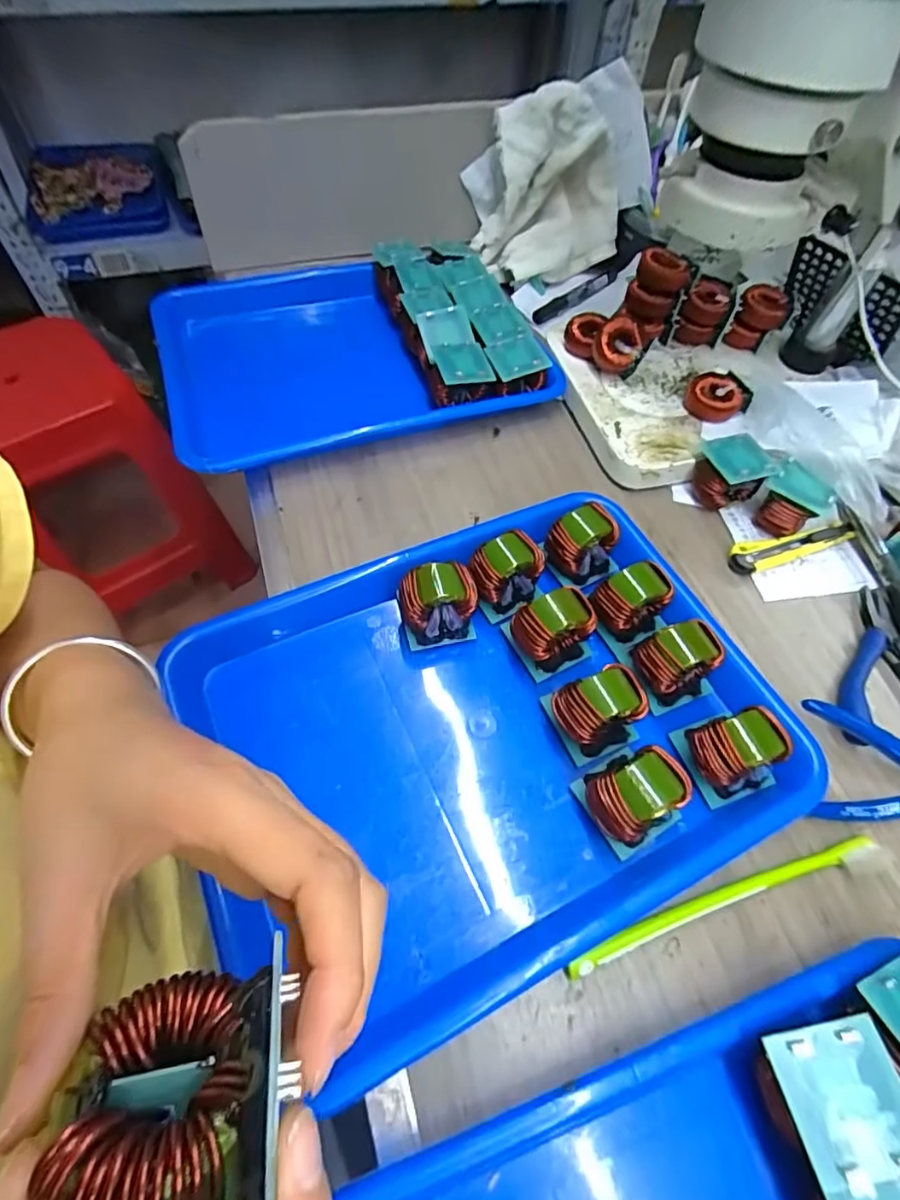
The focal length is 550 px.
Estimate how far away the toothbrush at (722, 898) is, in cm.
28.8
